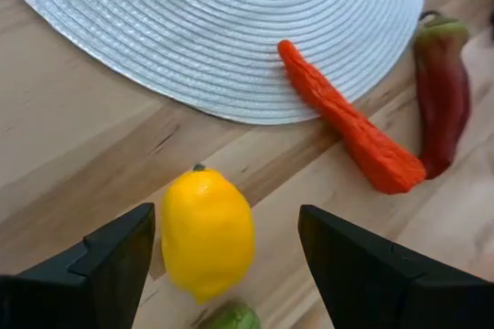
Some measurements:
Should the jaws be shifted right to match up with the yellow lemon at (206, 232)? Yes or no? no
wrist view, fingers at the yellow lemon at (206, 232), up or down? down
